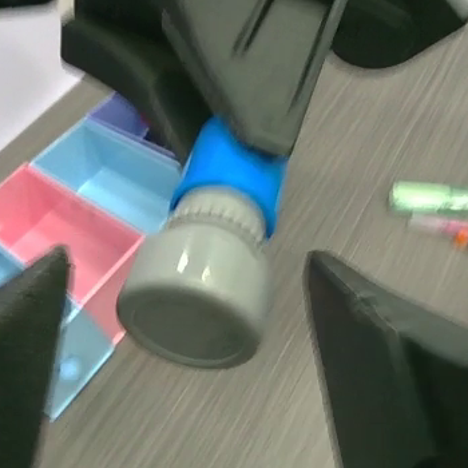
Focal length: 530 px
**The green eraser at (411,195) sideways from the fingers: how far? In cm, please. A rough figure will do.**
right 19 cm

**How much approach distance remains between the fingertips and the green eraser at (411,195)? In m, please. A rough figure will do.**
0.22 m

